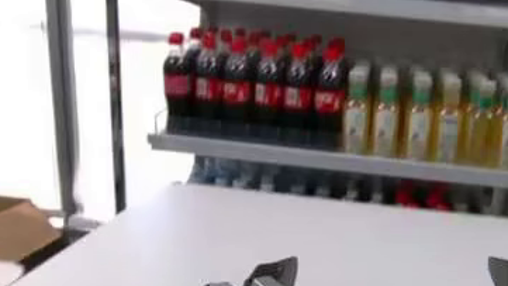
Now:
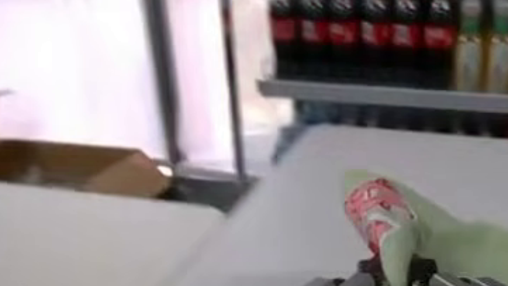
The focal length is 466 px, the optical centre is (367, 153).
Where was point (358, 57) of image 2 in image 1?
[249, 115]
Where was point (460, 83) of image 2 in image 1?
[348, 146]
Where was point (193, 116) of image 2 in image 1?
[93, 166]
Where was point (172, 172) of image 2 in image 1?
[64, 224]
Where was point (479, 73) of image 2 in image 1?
[365, 137]
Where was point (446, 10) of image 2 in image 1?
[334, 77]
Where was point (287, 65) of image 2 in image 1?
[179, 120]
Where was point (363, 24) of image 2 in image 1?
[257, 85]
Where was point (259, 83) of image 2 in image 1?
[149, 137]
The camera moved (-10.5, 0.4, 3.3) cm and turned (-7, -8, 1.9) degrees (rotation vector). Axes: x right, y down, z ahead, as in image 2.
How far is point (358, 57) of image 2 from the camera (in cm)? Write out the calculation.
In image 1: (249, 115)
Lens distortion: small
With the camera's turn undone = (249, 115) rotated by (7, 8, -1.9) degrees = (313, 61)
Parallax in x = 313 - 358 = -45 px
Pixels from centre = 313 - 367 = -54 px
Depth = (focal length * move right - pixels from centre * move ahead) / parallax = (466 * (-10.5) - (-54) * 3.3) / (-45) = (-4893 - (-178.2)) / (-45) = -4714.8 / (-45) = 104.8 cm
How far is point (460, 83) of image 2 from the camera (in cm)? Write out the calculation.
In image 1: (348, 146)
Lens distortion: small
With the camera's turn undone = (348, 146) rotated by (7, 8, -1.9) degrees = (412, 88)
Parallax in x = 412 - 460 = -48 px
Pixels from centre = 412 - 367 = 45 px
Depth = (focal length * move right - pixels from centre * move ahead) / parallax = (466 * (-10.5) - 45 * 3.3) / (-48) = (-4893 - 148.5) / (-48) = -5041.5 / (-48) = 105.0 cm
